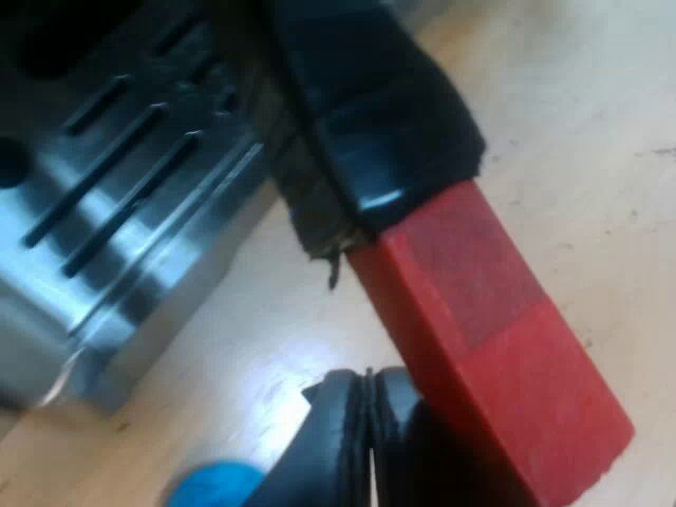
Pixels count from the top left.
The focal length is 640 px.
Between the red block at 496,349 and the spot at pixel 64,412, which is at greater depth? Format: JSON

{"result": "spot at pixel 64,412"}

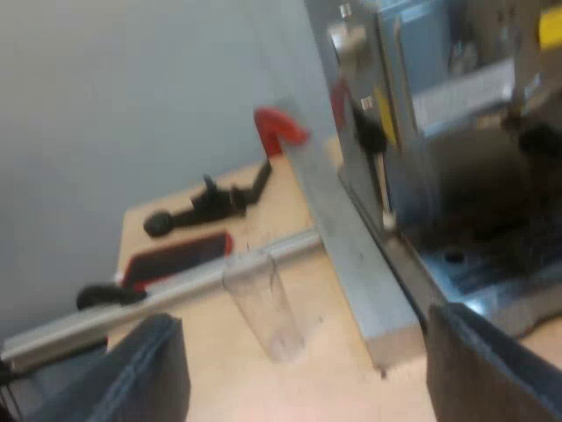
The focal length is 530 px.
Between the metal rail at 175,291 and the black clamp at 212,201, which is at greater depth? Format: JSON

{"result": "black clamp"}

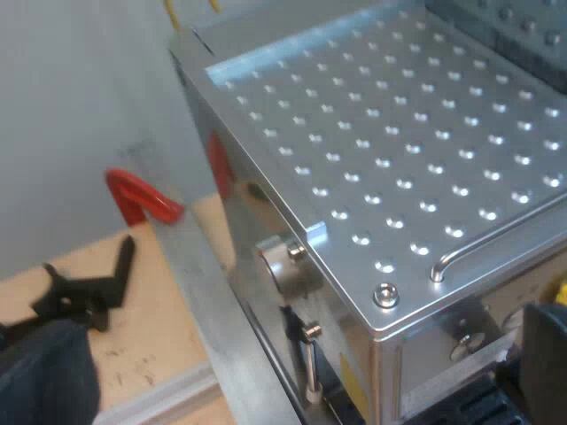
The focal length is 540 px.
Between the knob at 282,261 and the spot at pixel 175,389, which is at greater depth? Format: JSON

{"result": "spot at pixel 175,389"}

